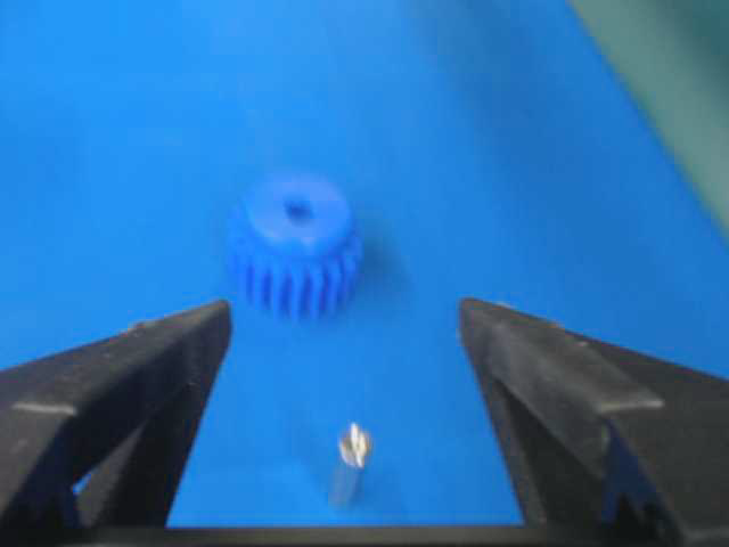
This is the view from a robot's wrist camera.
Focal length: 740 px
Q1. Which is further off, point column 527, row 411 or the gear at column 296, row 245?
A. the gear at column 296, row 245 B. point column 527, row 411
A1. A.

Q2. Pick the farther one: point column 423, row 198 or the shaft at column 352, row 460.
A. point column 423, row 198 B. the shaft at column 352, row 460
A2. A.

Q3. Roughly how far is the gear at column 296, row 245 from the shaft at column 352, row 460 in the actual scene?
A. 26.6 centimeters B. 42.5 centimeters C. 16.6 centimeters D. 10.4 centimeters
A3. D.

Q4. which of point column 120, row 212 and point column 270, row 384 does the camera see from farther away
A. point column 270, row 384 B. point column 120, row 212
A4. B.

